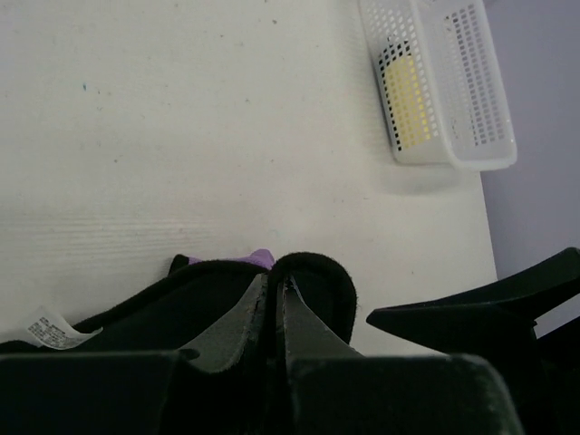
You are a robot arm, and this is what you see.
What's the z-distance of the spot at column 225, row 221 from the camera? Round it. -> 14 inches
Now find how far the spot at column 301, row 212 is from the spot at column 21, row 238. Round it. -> 10 inches
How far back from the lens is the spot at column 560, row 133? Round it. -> 27 inches
